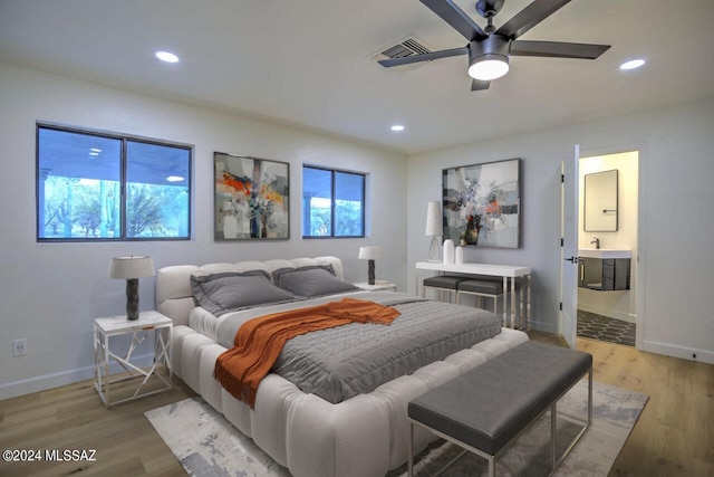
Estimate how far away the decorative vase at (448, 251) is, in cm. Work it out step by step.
Edge pixels: (448, 239), (448, 264)
Real size ≈ 33.7 cm
Size in the image = 264 - 239 = 25 px
Focal length ≈ 360 px
Distance = focal length × real size / size in the image = 360 × 33.7 / 25 = 485.3 cm
